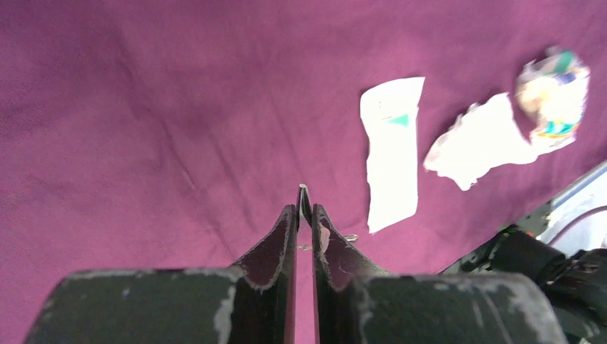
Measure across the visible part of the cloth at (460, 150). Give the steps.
Physical size ≈ 8.8 cm
Opposite edges: (424, 166), (517, 127)
Apparent size = √((517 - 424)² + (166 - 127)²) = 101 px
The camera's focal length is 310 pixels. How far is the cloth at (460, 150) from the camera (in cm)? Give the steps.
Distance = focal length · physical size / apparent size = 310 · 8.8 / 101 = 27.0 cm
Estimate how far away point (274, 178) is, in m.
0.217
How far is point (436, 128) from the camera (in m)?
0.270
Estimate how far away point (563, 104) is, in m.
0.279
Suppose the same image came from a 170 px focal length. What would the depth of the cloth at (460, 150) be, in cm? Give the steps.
Distance = focal length · physical size / apparent size = 170 · 8.8 / 101 = 14.8 cm
